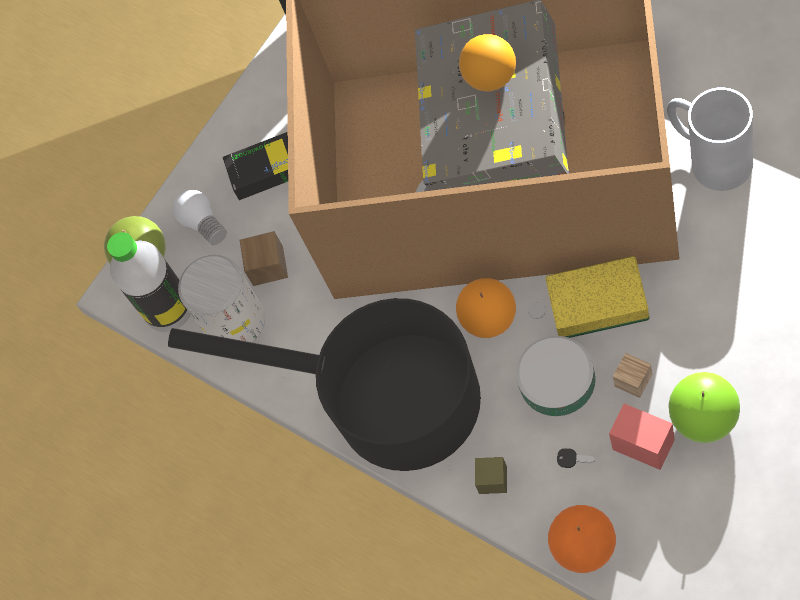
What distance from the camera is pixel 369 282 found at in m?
2.019

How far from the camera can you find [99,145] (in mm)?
2963

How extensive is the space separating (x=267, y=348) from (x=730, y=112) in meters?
0.583

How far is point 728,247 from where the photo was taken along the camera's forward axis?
1990 mm

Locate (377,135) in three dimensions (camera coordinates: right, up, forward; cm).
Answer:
(-2.7, 19.9, 213.3)

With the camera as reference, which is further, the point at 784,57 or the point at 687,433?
the point at 784,57

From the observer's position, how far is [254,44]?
117.65 inches

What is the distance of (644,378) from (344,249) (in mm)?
357

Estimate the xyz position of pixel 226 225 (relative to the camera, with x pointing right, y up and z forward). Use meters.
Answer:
(-0.209, 0.090, 2.124)

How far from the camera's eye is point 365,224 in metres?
1.888

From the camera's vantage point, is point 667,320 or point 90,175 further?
point 90,175

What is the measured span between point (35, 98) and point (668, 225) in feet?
4.804

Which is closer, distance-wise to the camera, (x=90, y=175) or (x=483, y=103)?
(x=483, y=103)

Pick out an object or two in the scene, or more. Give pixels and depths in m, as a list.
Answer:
- cube (263, 258): 2.047 m
- pot (380, 380): 1.998 m

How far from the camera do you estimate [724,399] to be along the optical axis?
1.850 meters

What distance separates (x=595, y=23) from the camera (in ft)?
6.824

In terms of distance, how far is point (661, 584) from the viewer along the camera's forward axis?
1.847 meters

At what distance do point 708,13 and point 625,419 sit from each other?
0.548 m
